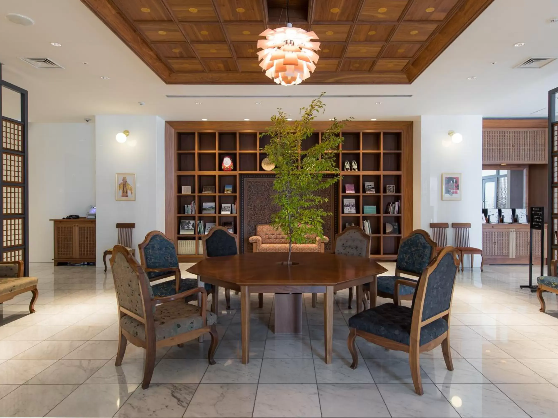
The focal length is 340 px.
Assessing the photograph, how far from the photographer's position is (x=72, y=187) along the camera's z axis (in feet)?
26.7

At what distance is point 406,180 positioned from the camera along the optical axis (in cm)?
759

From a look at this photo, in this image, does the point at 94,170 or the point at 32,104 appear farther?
the point at 94,170

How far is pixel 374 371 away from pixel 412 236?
175cm

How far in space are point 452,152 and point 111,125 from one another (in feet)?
23.3

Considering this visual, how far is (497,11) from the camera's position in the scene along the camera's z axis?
10.5 feet

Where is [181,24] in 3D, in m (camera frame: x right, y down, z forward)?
(-1.06, -2.02, 3.81)

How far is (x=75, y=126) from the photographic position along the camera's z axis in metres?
8.13

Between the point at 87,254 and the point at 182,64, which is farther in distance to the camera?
the point at 87,254

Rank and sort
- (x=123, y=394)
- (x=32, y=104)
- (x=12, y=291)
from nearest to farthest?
(x=123, y=394) < (x=12, y=291) < (x=32, y=104)

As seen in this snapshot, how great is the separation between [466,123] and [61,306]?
25.5ft

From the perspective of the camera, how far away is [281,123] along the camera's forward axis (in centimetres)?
346

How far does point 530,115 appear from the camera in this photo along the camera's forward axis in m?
7.12

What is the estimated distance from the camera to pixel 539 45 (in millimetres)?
3891

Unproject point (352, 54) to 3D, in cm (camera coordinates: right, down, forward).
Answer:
(96, -202, 445)

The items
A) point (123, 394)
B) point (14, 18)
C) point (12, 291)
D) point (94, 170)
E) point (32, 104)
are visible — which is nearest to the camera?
point (123, 394)

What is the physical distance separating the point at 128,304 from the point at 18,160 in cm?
380

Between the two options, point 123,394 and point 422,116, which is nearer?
point 123,394

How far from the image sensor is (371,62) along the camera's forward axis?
4.73 m

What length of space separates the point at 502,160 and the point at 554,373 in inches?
231

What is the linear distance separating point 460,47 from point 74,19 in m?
4.17

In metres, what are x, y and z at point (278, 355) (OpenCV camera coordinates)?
(0.00, 1.29, 3.02)

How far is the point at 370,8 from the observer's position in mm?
3439
